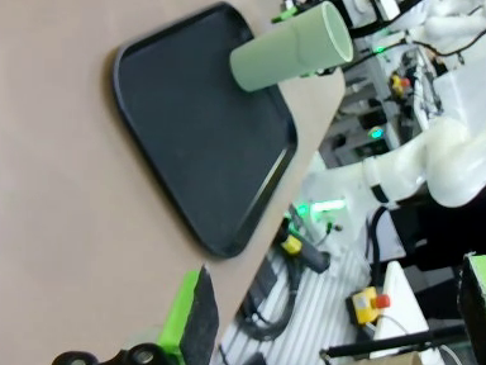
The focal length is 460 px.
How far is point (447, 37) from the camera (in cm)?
228.8
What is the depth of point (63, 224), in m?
0.33
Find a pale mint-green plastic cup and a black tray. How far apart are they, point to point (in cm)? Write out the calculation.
Pale mint-green plastic cup: at (311, 42), depth ~ 59.5 cm
Black tray: at (217, 141), depth ~ 56.6 cm
Difference in the image plane ~ 17.3 cm
Depth difference = 59.5 - 56.6 = 2.9 cm
Total distance = sqrt(difference in the image plane**2 + depth difference**2) = sqrt(17.3**2 + 2.9**2) = 17.5 cm
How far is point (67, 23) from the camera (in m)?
0.40
